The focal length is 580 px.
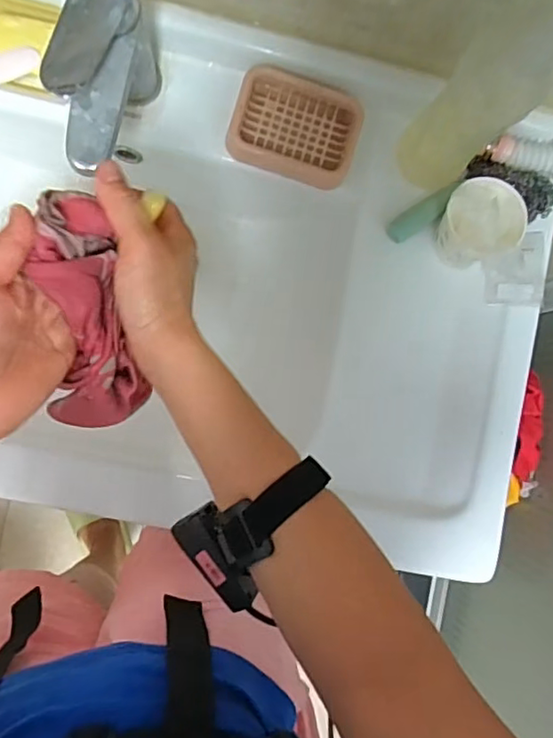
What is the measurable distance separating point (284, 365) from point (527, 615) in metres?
0.755

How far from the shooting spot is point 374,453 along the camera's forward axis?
59.6 centimetres

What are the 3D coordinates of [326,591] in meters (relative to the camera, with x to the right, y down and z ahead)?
(0.028, 0.123, 0.320)

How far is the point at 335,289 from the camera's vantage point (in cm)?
60.5

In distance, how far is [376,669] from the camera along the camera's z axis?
0.292 m

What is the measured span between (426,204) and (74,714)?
1.686 feet

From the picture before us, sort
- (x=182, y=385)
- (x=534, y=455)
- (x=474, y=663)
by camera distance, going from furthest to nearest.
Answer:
(x=474, y=663)
(x=534, y=455)
(x=182, y=385)

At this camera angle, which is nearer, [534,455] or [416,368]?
[416,368]

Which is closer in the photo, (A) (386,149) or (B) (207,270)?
(A) (386,149)

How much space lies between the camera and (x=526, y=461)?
3.446ft

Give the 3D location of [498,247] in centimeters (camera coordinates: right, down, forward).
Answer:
(19.5, -10.7, 50.9)

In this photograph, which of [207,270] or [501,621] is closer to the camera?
[207,270]

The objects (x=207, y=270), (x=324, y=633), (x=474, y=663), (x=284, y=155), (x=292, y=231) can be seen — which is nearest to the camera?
(x=324, y=633)

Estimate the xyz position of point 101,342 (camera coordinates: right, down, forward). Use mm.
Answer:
(-113, -17, 375)

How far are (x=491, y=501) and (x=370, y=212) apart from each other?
31.6 cm

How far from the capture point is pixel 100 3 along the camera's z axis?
1.378ft

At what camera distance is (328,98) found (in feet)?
1.873

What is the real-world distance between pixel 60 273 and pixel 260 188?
15.15 inches

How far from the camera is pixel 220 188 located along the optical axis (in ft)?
2.330

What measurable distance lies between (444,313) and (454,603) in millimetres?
865

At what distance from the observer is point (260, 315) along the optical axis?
2.194 ft

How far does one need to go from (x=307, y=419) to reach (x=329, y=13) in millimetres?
380

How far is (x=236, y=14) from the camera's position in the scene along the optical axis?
0.543m
